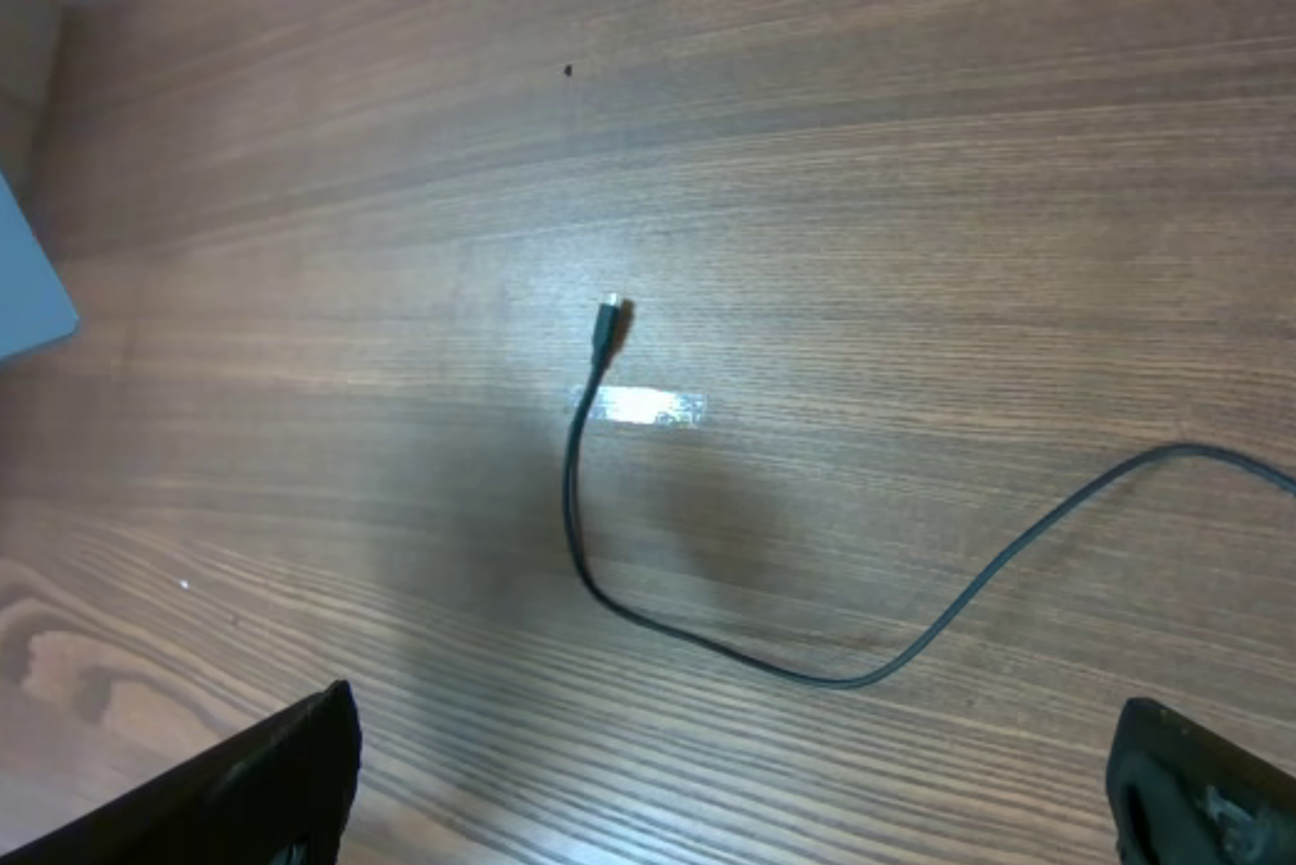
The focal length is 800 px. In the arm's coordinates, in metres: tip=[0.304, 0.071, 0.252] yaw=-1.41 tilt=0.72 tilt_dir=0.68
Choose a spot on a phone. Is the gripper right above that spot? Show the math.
Phone: pixel (16, 316)
Spot straight below the gripper: (993, 631)
Offset right in the image ≈ -0.307 m
Offset up in the image ≈ 0.113 m
Image right, in the arm's axes = (cos(yaw), sin(yaw)) = (cos(-1.41), sin(-1.41)) = (0.160, -0.987)
Image up, in the arm's axes = (-sin(yaw), cos(yaw)) = (0.987, 0.160)
Move = offset right × image right + offset up × image up = -0.307 × (0.160, -0.987) + 0.113 × (0.987, 0.160) = (0.062, 0.321) m
Target = tip + move = (0.304, 0.071) + (0.062, 0.321) = (0.366, 0.392) m
Length of the move = √(0.062² + 0.321²) = 0.327 m
Lined up (within 0.02 m)? 0.327 ≥ 0.02, so no
